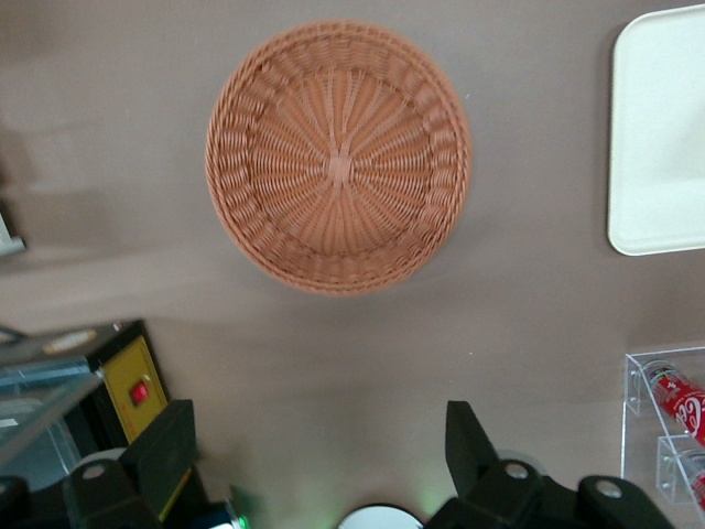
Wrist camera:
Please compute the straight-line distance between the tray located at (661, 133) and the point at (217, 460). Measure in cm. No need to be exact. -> 74 centimetres.
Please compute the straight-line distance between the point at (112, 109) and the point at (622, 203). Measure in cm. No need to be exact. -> 63 centimetres.
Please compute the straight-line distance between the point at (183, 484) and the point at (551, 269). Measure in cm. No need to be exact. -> 62 centimetres.
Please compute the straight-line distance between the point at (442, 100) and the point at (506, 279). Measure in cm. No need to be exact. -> 24 centimetres.
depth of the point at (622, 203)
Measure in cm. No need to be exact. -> 51 centimetres.
